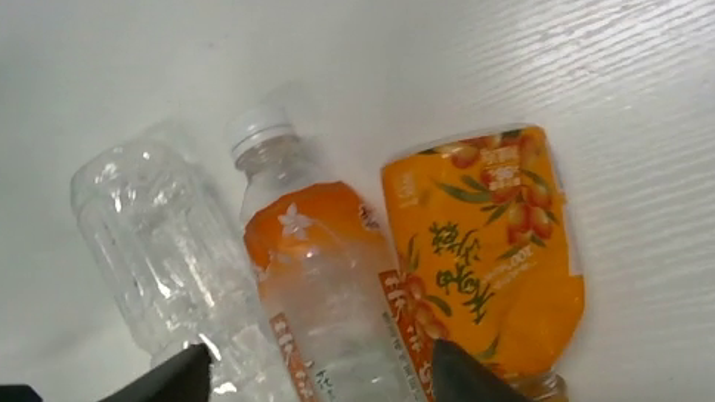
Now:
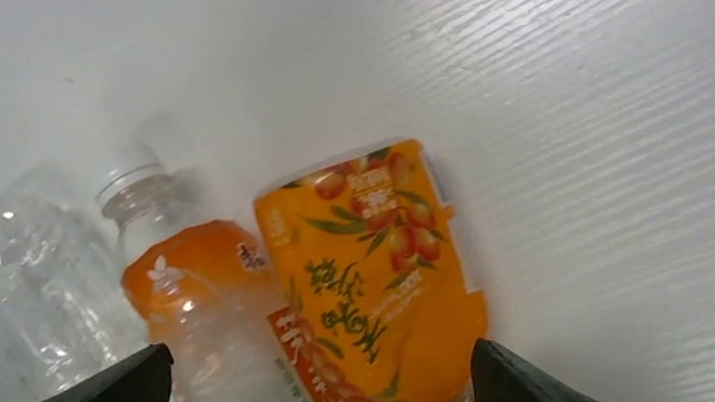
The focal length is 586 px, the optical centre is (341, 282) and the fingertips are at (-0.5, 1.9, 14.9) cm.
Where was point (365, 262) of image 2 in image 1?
[485, 231]
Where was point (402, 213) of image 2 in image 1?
[524, 191]
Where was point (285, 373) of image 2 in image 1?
[389, 327]
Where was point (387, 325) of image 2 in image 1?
[495, 292]
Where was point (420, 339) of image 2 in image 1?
[522, 309]
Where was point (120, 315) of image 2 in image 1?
[225, 263]
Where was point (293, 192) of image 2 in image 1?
[428, 159]
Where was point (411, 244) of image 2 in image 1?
[527, 221]
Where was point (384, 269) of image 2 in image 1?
[501, 240]
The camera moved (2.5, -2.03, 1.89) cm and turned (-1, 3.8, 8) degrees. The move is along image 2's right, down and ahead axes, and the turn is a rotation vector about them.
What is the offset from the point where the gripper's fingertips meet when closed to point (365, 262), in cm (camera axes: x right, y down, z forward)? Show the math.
Same point in image 1: (485, 231)
Lens distortion: small
Corrected for the turn = (485, 231) rotated by (1, -3.8, -8) degrees = (436, 205)
Parallax in x = 436 - 365 = 71 px
Pixels from centre = 436 - 341 = 95 px
Depth = (focal length × move right - pixels from centre × move ahead) / parallax = (586 × 2.5 - 95 × 1.89) / 71 = (1465 - 179.55) / 71 = 1285.45 / 71 = 18.1 cm
Right of the camera = (x - centre x) × depth / focal length = (365 - 341) × 18.1 / 586 = 0.7 cm
Down from the camera = (y - centre y) × depth / focal length = (262 - 282) × 18.1 / 586 = -0.6 cm
Offset = (right, down, depth) - fingertips = (0.7, -0.6, 18.1) - (-0.5, 1.9, 14.9) = (1.2, -2.5, 3.2) cm
Between the fingers? no
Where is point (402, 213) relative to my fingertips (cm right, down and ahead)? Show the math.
Same point in image 1: (524, 191)
Lens distortion: small
Corrected for the turn = (524, 191) rotated by (1, -3.8, -8) degrees = (468, 161)
Parallax in x = 468 - 402 = 66 px
Pixels from centre = 468 - 341 = 127 px
Depth = (focal length × move right - pixels from centre × move ahead) / parallax = (586 × 2.5 - 127 × 1.89) / 66 = (1465 - 240.03) / 66 = 1224.97 / 66 = 18.6 cm
Right of the camera = (x - centre x) × depth / focal length = (402 - 341) × 18.6 / 586 = 1.9 cm
Down from the camera = (y - centre y) × depth / focal length = (213 - 282) × 18.6 / 586 = -2.2 cm
Offset = (right, down, depth) - fingertips = (1.9, -2.2, 18.6) - (-0.5, 1.9, 14.9) = (2.4, -4.1, 3.7) cm
Between the fingers? no
